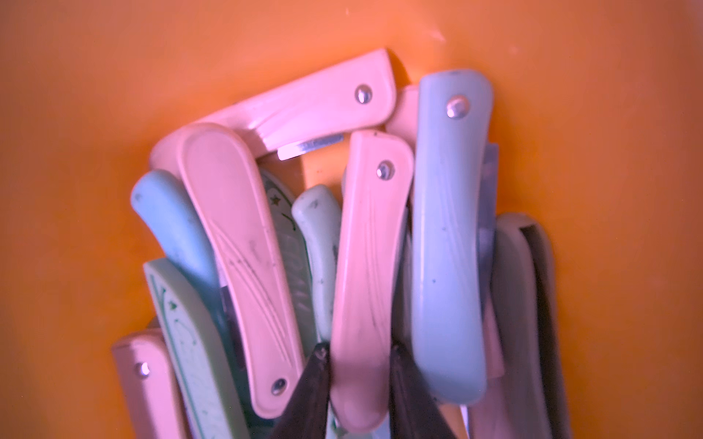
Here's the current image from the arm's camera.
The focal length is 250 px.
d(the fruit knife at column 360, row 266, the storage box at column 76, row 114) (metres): 0.091
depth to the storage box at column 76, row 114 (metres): 0.070
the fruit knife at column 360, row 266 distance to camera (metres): 0.077
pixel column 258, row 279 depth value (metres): 0.082
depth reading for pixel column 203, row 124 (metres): 0.079
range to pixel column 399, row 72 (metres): 0.084
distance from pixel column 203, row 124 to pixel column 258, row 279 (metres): 0.050
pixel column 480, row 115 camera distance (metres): 0.069
